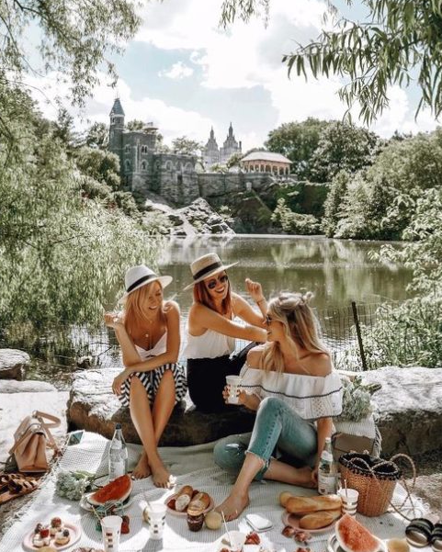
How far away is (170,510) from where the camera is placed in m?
2.82

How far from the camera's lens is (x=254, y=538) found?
2.46 m

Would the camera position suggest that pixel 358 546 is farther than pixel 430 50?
No

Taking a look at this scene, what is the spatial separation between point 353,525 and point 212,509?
73cm

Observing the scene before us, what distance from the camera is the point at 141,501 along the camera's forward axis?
2910 mm

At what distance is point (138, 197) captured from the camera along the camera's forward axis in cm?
5309

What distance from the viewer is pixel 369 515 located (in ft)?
9.04

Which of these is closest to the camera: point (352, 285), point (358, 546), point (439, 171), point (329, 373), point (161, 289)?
point (358, 546)

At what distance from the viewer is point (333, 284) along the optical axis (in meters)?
19.0

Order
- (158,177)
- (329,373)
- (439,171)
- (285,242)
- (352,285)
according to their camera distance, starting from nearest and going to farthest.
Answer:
(329,373)
(352,285)
(439,171)
(285,242)
(158,177)

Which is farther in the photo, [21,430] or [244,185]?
[244,185]

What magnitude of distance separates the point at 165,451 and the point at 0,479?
1019 millimetres

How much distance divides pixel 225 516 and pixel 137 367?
1.05 m

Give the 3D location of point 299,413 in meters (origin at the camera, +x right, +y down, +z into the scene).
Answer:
(0.44, 0.77, 3.00)

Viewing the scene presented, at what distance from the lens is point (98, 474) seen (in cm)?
325

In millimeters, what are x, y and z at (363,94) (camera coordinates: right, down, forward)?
(901, -1150, 3445)

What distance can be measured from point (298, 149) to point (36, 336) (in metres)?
67.5

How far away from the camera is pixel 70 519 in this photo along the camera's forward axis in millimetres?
2770

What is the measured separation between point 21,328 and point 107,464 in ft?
19.7

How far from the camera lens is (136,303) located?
3453 millimetres

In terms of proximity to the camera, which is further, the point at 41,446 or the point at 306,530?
the point at 41,446

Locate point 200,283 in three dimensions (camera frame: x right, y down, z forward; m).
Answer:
(-0.13, 0.05, 3.50)

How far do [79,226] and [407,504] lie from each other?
656 cm
